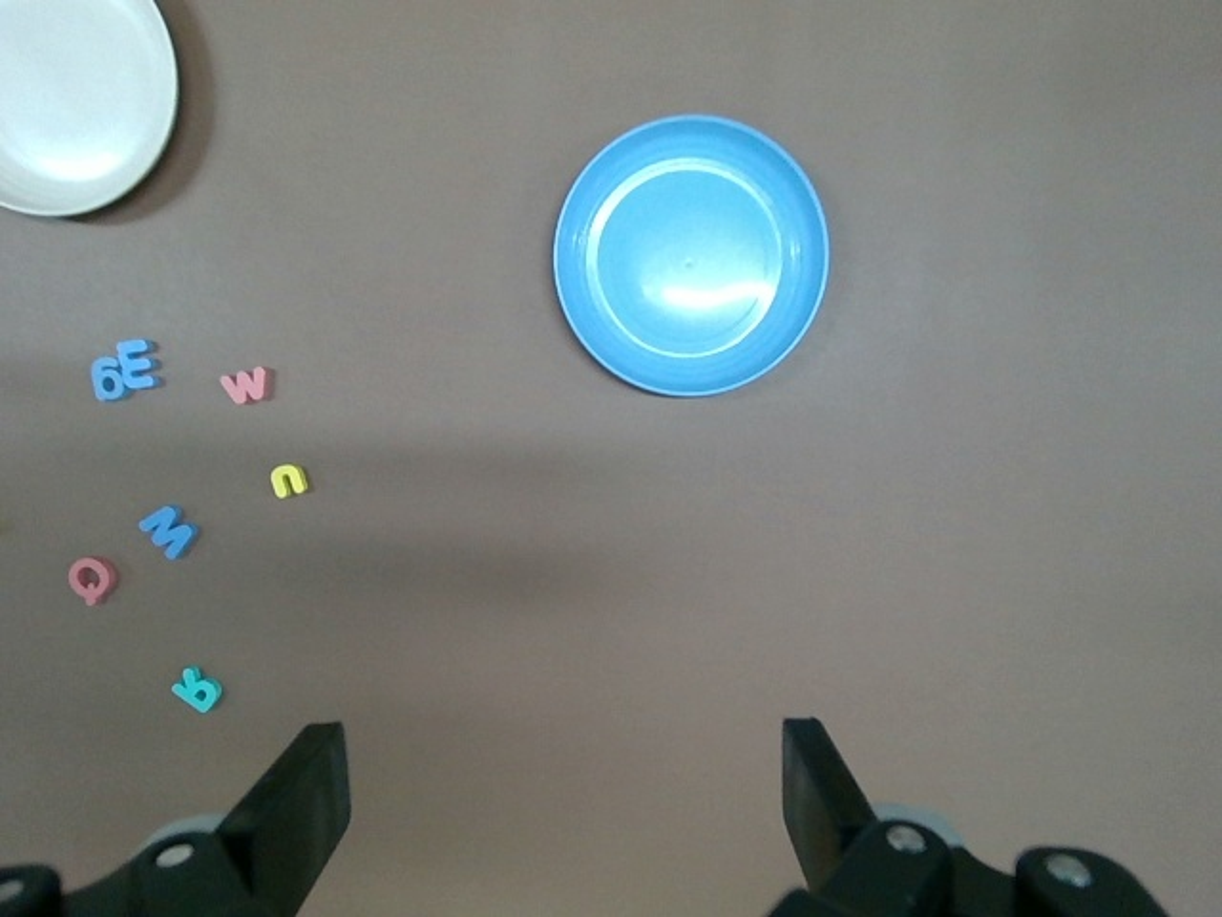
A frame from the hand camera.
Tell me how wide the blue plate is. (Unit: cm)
20 cm.
